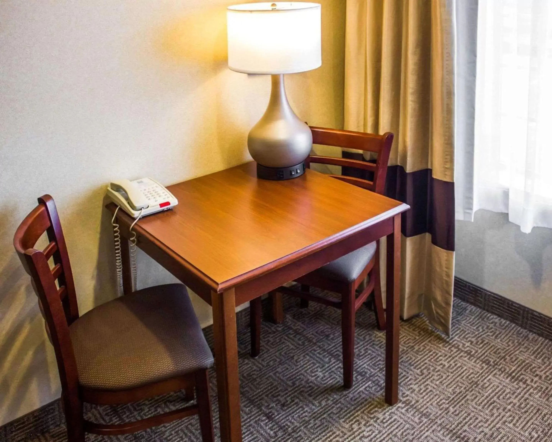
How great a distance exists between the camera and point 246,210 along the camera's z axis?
179 centimetres

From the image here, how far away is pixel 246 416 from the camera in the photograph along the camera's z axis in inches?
77.4

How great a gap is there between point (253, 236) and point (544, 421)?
1197 millimetres

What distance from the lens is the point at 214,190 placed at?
1.97 meters

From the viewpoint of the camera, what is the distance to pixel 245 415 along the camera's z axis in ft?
6.46

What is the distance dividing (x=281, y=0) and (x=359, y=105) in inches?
21.0

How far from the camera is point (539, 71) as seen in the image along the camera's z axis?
187cm

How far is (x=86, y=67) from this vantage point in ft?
5.70

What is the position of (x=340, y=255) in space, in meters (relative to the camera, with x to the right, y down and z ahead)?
(0.20, 0.10, 1.67)

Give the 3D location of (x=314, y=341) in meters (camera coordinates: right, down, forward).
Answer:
(0.16, 0.51, 2.33)

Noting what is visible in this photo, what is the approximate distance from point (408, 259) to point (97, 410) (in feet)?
4.46

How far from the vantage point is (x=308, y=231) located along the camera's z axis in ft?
5.34

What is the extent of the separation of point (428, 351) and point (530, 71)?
1.13 meters

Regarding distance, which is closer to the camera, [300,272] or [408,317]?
[300,272]

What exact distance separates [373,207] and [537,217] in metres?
0.73

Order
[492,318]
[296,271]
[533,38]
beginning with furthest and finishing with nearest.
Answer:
[492,318] > [533,38] > [296,271]

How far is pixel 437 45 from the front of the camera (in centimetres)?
195

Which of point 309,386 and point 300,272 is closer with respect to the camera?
point 300,272

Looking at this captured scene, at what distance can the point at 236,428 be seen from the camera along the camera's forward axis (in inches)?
60.0

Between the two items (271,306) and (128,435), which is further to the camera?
(271,306)

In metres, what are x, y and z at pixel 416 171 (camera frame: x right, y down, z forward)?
(0.56, -0.20, 2.20)

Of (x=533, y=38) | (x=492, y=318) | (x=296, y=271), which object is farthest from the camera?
(x=492, y=318)

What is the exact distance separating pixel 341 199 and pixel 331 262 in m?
0.25
